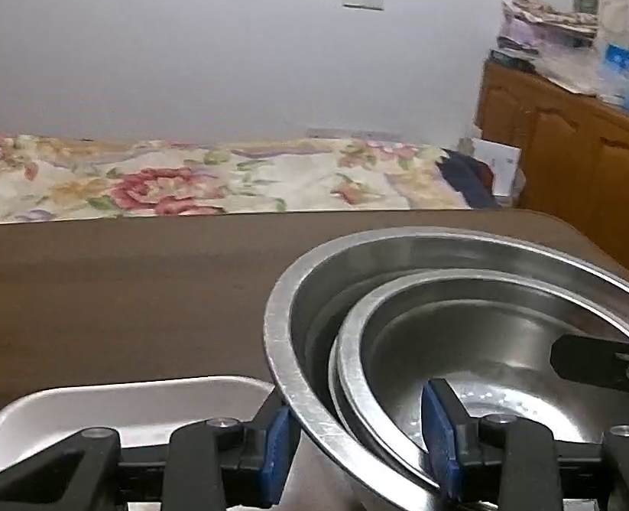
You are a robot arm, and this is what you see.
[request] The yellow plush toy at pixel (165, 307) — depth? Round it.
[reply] I can't spot any yellow plush toy.
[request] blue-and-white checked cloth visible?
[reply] no
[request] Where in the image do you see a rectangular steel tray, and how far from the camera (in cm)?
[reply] (56, 414), 24 cm
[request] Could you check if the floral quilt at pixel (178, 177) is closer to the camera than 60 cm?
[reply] no
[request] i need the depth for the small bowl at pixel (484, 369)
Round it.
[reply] 22 cm
